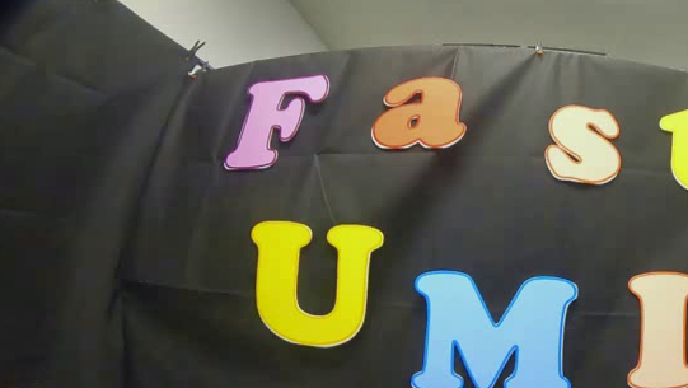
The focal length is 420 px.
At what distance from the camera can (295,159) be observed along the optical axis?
106.0cm

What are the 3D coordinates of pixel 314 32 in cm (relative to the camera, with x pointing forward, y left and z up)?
(299.9, 36.9, 141.4)

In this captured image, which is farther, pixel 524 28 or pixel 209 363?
pixel 524 28

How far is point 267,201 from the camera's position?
3.410 ft

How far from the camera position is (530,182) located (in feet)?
2.787

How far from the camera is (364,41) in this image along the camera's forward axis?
2.986 m

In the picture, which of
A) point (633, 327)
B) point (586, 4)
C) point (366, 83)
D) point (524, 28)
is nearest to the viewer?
point (633, 327)

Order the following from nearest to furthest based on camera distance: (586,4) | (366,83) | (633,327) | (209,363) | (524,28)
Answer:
1. (633,327)
2. (209,363)
3. (366,83)
4. (586,4)
5. (524,28)

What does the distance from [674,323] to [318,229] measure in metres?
0.841

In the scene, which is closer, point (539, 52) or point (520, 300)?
point (520, 300)

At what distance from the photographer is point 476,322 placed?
784mm

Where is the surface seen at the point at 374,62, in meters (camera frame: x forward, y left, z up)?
(1.127, -0.050, 0.421)

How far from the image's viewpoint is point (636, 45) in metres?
2.067

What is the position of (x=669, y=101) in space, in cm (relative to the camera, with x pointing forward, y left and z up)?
(81.7, -80.0, 34.2)

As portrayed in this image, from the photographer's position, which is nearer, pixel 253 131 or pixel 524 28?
pixel 253 131

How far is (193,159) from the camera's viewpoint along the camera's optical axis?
3.830 ft

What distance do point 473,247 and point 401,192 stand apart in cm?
21.7

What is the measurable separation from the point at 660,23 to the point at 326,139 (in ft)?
7.518

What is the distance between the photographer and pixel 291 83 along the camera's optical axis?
1.176 metres

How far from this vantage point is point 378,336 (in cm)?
84.8

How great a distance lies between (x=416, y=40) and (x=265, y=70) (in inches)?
75.95

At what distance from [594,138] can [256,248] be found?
2.862 ft

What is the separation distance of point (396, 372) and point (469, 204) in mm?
451
